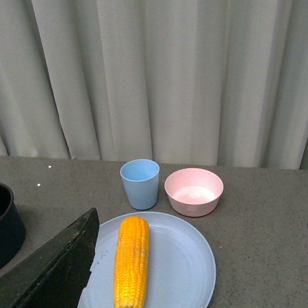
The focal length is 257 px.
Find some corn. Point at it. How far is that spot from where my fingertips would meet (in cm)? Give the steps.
Where the fingertips would meet: pixel (197, 214), depth ≈ 10.0 cm
Corn: pixel (133, 260), depth ≈ 36.5 cm
Forward = object depth − fingertip depth = 36.5 − 10.0 = 26.5 cm
Right of the fingertips ≈ -7.1 cm
Down from the fingertips ≈ 12.5 cm
Total distance = √(forward² + right² + down²) = √(26.5² + (-7.1)² + 12.5²) = 30.1 cm
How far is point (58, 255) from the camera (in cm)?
7.2
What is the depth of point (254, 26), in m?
0.505
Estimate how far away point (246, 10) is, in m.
0.499
